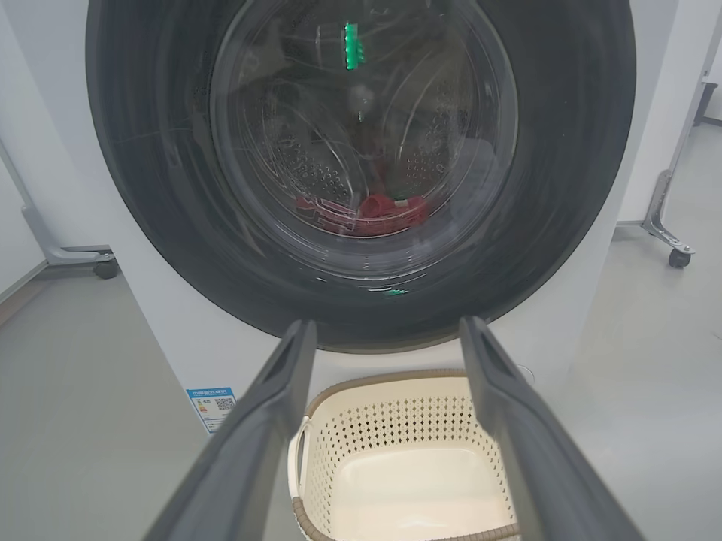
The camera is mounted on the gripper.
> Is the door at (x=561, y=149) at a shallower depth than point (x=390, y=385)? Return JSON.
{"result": true}
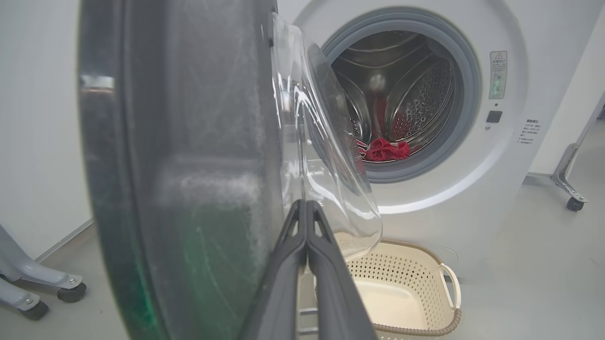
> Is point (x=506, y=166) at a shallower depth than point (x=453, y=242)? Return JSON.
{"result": true}
